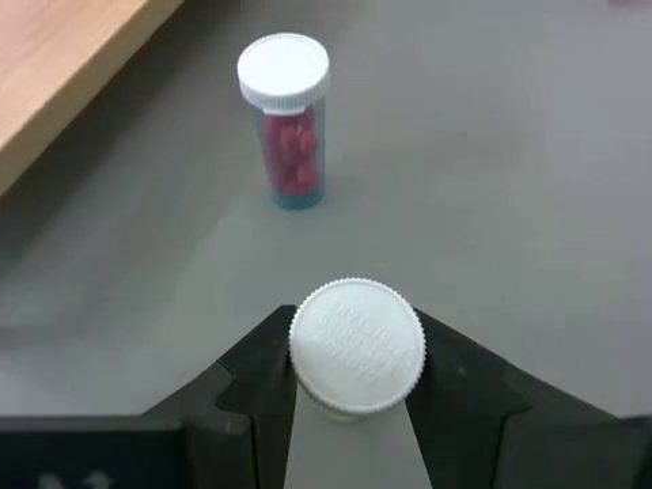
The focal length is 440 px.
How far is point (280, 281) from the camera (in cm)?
16.4
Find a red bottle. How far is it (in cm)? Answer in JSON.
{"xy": [284, 114], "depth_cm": 13.4}
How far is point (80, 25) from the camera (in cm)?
16.6
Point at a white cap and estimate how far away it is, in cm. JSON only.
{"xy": [357, 345], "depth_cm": 9.3}
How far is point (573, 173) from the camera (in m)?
0.18
